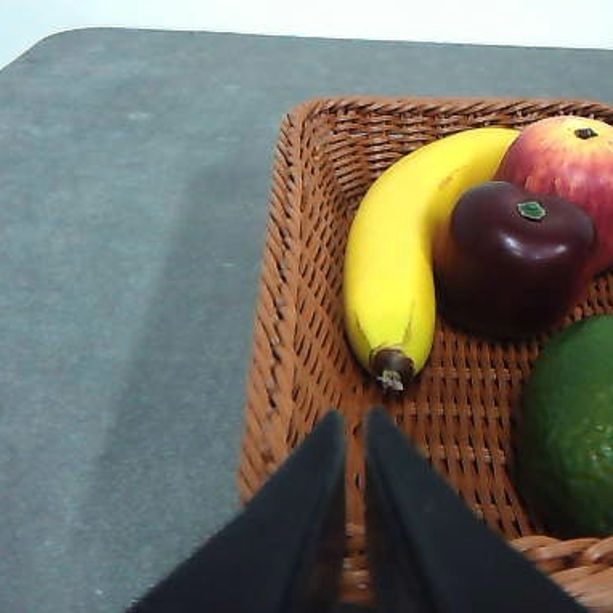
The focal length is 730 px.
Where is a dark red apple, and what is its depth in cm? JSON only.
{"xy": [515, 257], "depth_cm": 27.2}
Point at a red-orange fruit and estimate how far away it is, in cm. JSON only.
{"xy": [581, 175], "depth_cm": 31.0}
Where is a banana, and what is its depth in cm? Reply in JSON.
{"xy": [398, 257], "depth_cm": 28.8}
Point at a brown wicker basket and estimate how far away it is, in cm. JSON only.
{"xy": [294, 352], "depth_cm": 22.7}
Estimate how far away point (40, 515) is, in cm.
23.9
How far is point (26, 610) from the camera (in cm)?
21.2
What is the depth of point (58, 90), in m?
0.558
